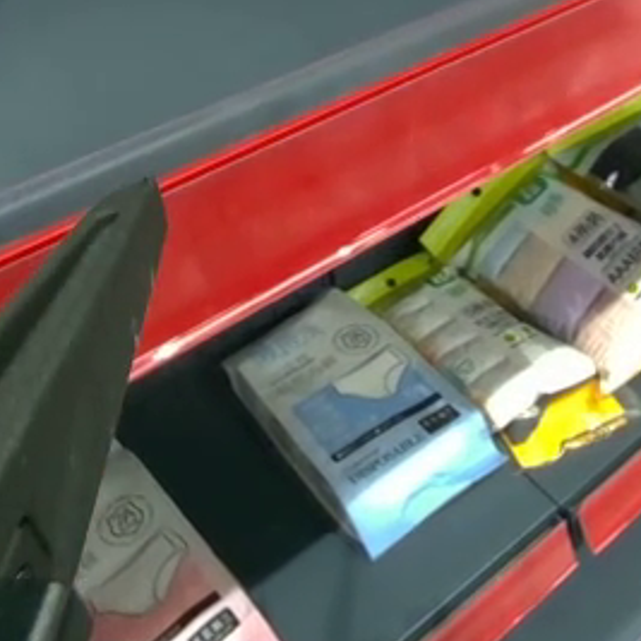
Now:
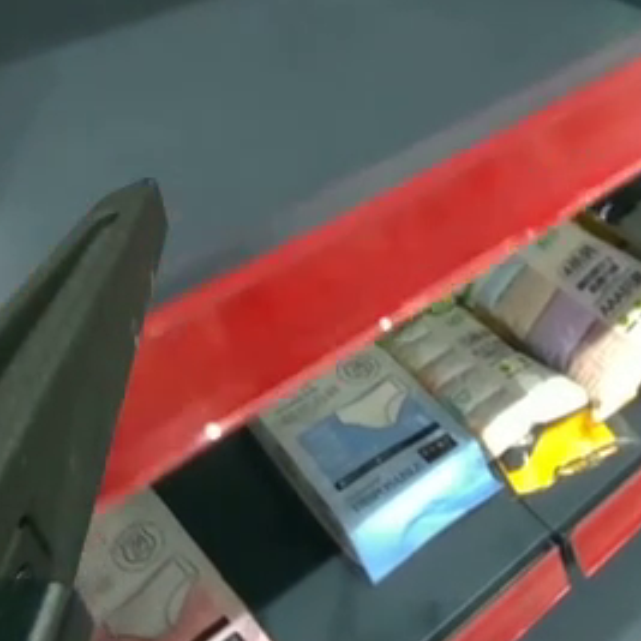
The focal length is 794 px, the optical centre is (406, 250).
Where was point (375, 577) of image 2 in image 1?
[374, 553]
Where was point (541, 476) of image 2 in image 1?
[547, 449]
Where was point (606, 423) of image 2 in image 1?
[614, 395]
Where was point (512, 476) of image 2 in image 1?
[517, 449]
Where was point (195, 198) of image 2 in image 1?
[167, 83]
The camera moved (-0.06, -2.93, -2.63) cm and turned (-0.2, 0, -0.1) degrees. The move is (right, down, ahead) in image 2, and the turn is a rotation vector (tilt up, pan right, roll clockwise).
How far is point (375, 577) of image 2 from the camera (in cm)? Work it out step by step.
In image 1: (374, 553)
Lens distortion: small
With the camera's turn undone = (374, 553) rotated by (0.2, 0, 0.1) degrees = (374, 550)
Parallax in y = 550 - 577 = -27 px
Pixels from centre = 550 - 250 = 300 px
Depth = (focal length · move down - pixels from centre · move ahead) / parallax = (794 · (-2.93) - 300 · (-2.63)) / (-27) = (-2326.42 - (-789)) / (-27) = -1537.42 / (-27) = 56.9 cm
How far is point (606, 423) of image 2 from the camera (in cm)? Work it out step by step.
In image 1: (614, 395)
Lens distortion: small
With the camera's turn undone = (614, 395) rotated by (0.2, 0, 0.1) degrees = (614, 393)
Parallax in y = 393 - 423 = -30 px
Pixels from centre = 393 - 250 = 143 px
Depth = (focal length · move down - pixels from centre · move ahead) / parallax = (794 · (-2.93) - 143 · (-2.63)) / (-30) = (-2326.42 - (-376.09)) / (-30) = -1950.33 / (-30) = 65.0 cm
